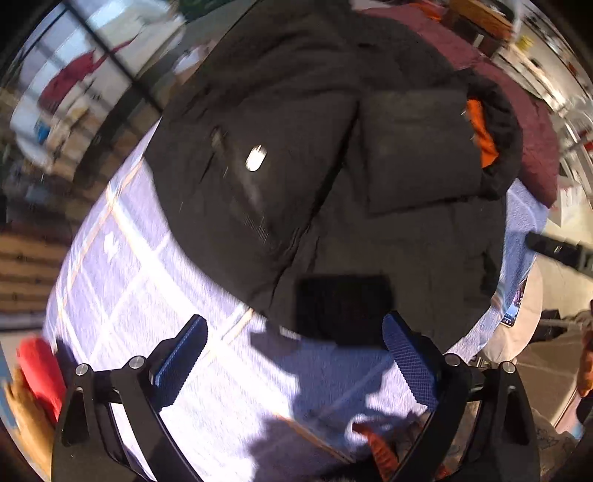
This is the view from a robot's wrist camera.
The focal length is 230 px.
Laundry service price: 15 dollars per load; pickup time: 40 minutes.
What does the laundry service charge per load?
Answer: It charges 15 dollars per load.
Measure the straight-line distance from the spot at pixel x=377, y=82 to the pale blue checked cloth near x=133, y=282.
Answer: 0.481 metres.
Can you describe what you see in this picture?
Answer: A black garment lies bunched up on a pale blue-purple patterned cloth, with the two jaws of my gripper reaching in from the bottom and a cluttered room around the edges.
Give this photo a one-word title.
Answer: Laundry
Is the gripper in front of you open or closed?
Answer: The gripper is open.
